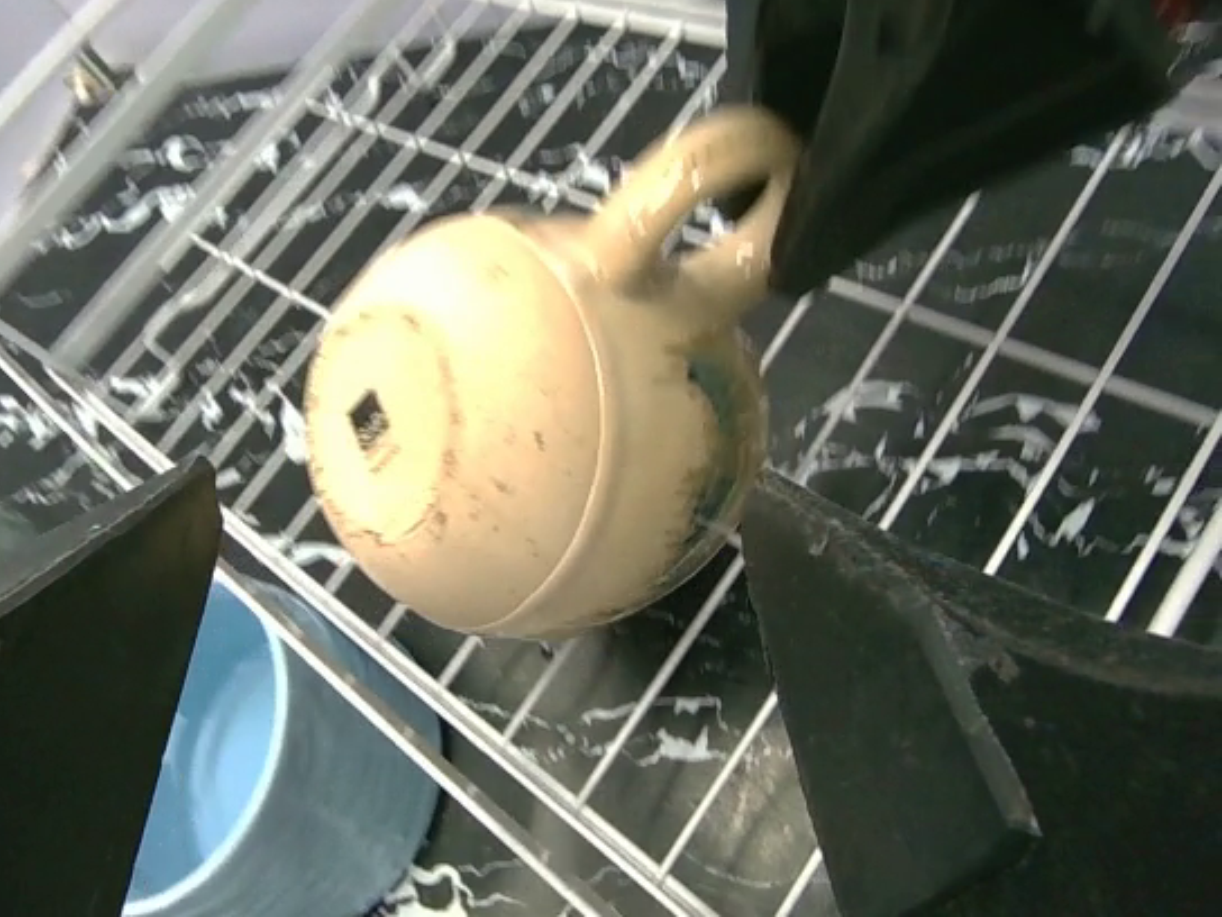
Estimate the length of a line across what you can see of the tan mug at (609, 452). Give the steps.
True size ~ 8.7 cm
Edge pixels: (514, 209), (664, 592)
Apparent size = sqrt((664 - 514)**2 + (592 - 209)**2) = 411 px
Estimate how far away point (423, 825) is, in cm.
27.5
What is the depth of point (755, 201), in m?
0.190
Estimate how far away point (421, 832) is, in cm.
27.5
